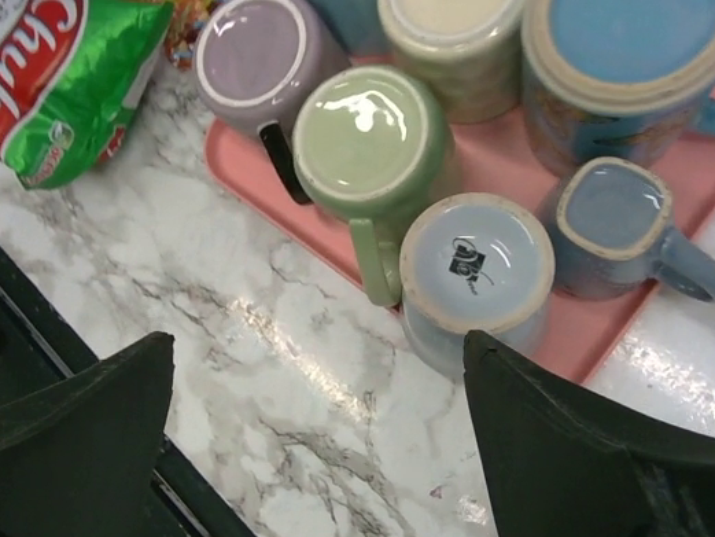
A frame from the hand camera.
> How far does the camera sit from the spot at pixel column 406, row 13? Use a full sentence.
In camera coordinates, the spot at pixel column 406, row 13 has a depth of 280 mm.
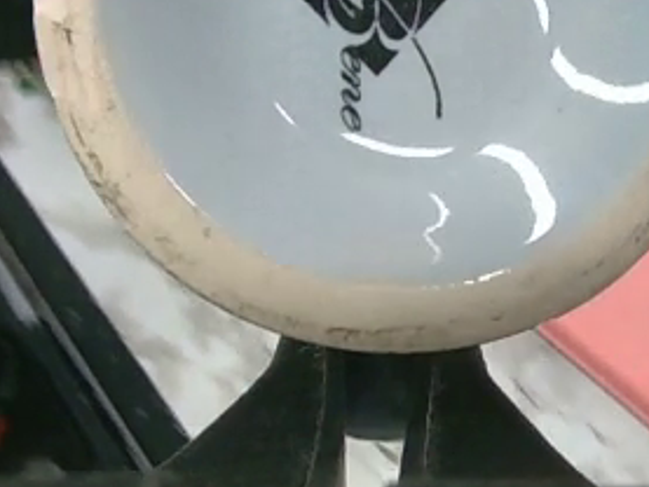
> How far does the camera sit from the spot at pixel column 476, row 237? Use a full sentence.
In camera coordinates, the spot at pixel column 476, row 237 has a depth of 91 mm.
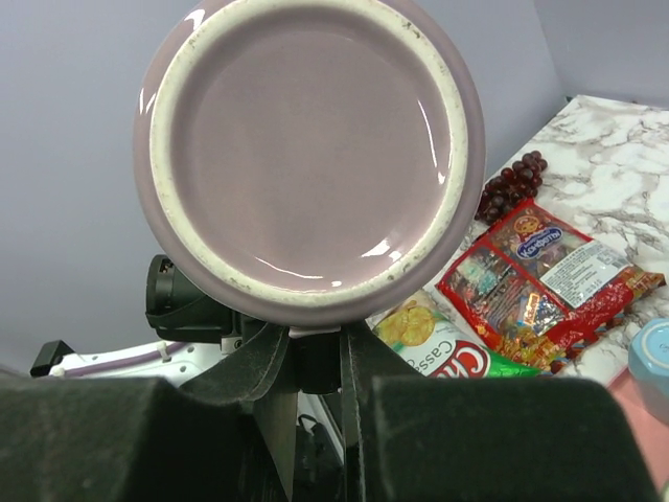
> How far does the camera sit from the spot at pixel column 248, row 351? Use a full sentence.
In camera coordinates, the spot at pixel column 248, row 351 has a depth of 94 mm.
